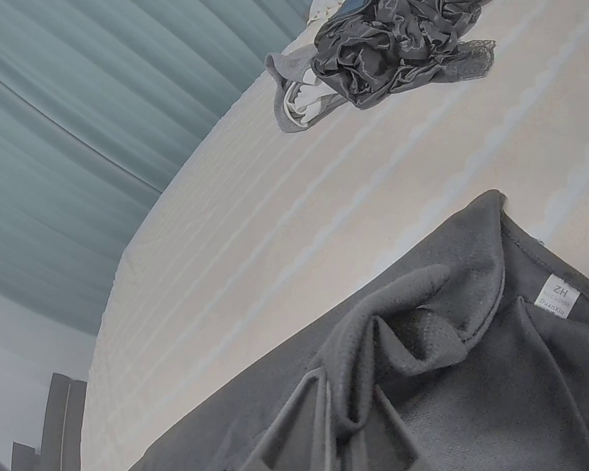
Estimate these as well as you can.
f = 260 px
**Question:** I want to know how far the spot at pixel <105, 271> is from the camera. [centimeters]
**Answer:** 180.5 centimeters

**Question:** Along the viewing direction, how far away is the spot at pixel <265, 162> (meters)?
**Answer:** 0.470 meters

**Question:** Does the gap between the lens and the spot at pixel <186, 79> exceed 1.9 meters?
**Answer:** no

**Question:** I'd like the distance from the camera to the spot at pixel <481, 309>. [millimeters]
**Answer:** 115 millimeters

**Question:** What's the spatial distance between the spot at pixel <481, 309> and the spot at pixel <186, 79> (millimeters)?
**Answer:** 1665 millimeters

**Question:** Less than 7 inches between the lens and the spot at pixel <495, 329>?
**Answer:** yes

